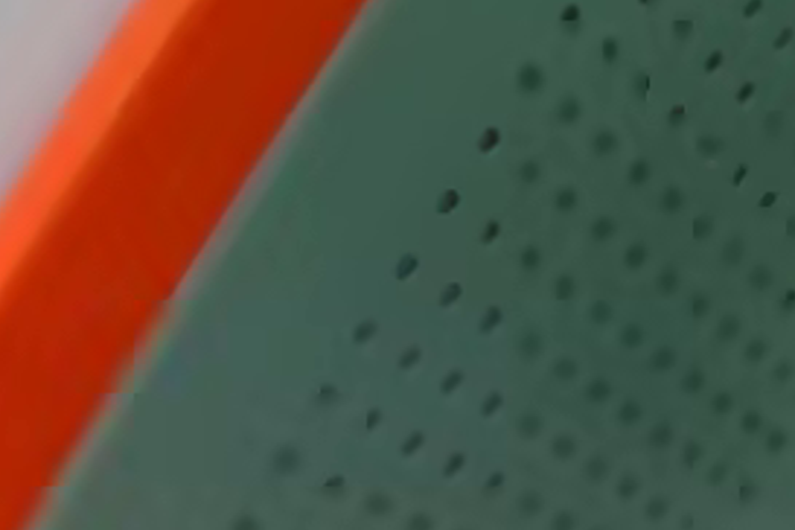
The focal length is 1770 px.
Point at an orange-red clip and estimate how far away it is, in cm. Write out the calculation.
Location: (248, 42)
Endpoints: (136, 6), (288, 107)
Apparent size = √((288 - 136)² + (107 - 6)²) = 182 px
True size ≈ 2.2 cm
Depth = focal length × true size / apparent size = 1770 × 2.2 / 182 = 21.4 cm
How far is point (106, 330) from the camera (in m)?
0.211
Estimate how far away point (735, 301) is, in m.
0.287
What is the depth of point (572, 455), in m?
0.274
